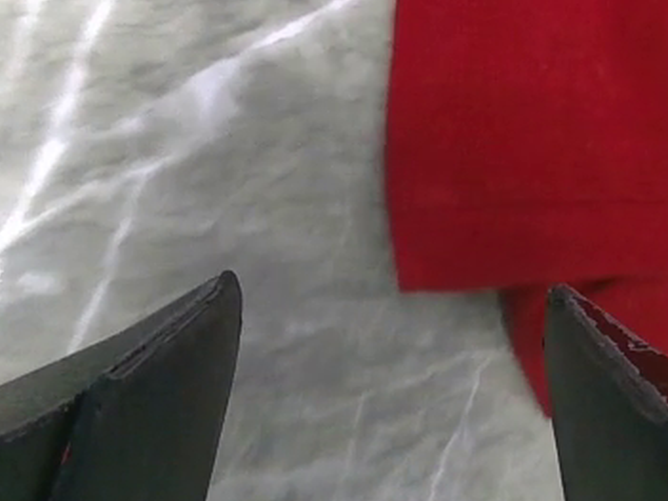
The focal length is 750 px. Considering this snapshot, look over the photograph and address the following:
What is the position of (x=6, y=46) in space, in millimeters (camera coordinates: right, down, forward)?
(-66, -42, 158)

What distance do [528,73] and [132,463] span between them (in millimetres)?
126

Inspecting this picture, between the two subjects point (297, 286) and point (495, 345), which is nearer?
point (297, 286)

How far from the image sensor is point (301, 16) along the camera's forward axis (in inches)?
6.74

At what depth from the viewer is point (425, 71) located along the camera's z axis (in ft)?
0.582

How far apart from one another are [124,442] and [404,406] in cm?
11.7

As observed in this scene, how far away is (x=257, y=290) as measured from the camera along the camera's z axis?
0.185 meters

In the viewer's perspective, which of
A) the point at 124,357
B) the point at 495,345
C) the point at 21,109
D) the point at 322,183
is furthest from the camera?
the point at 495,345

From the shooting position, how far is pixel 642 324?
17.8 centimetres

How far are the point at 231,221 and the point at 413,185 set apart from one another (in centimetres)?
4.4

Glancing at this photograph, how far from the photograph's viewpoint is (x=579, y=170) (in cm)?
17.6

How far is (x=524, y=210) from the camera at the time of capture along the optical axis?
179 mm

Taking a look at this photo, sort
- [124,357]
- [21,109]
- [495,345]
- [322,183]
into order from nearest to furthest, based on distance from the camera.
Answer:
[124,357]
[21,109]
[322,183]
[495,345]

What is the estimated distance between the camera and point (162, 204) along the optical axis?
0.174m

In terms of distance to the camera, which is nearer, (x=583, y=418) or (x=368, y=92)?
(x=583, y=418)

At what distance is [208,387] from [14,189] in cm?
6.6

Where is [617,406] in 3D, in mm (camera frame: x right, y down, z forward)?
(36, 20, 93)

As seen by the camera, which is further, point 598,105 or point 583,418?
point 598,105

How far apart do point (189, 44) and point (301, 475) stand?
0.112 m

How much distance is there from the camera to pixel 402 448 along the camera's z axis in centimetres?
20.7

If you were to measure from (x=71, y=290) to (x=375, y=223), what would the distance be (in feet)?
0.236

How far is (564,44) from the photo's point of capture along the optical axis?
0.574 ft

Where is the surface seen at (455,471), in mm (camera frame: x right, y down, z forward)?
(35, 63, 214)
